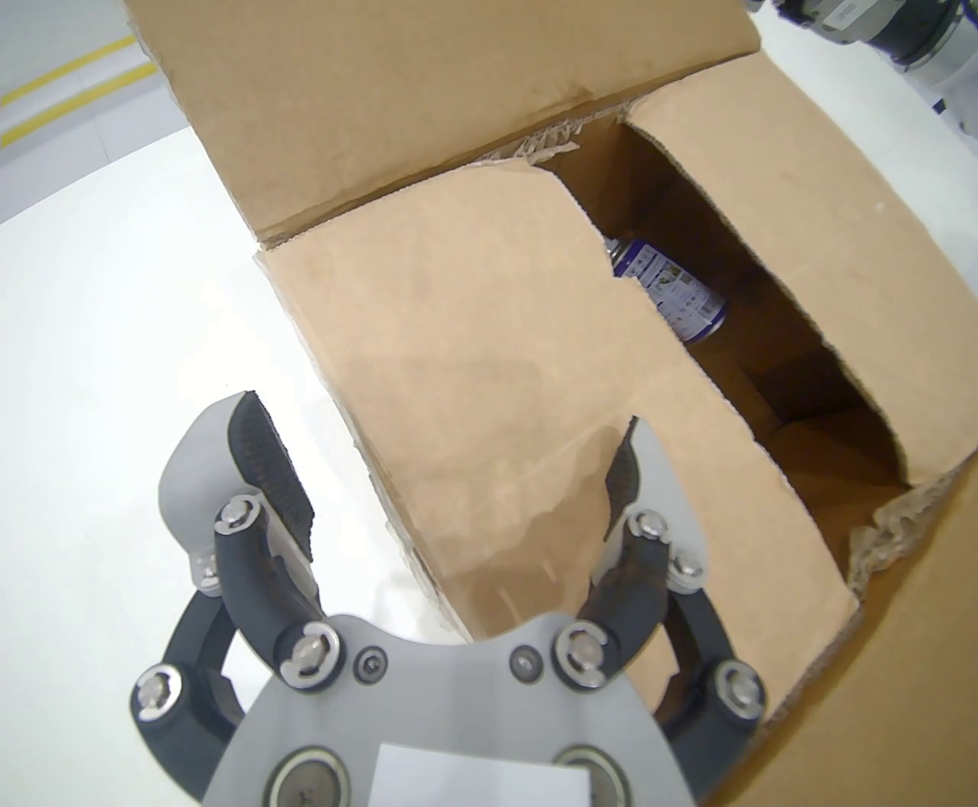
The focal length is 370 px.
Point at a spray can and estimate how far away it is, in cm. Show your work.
Location: (672, 296)
Opposite edges: (620, 240), (714, 331)
Size in the image = √((714 − 620)² + (331 − 240)²) = 131 px
True size ≈ 10.7 cm
Distance = focal length × true size ÷ size in the image = 370 × 10.7 ÷ 131 = 30.2 cm
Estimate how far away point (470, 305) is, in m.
0.140
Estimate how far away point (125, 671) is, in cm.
22.1
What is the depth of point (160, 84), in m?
1.358
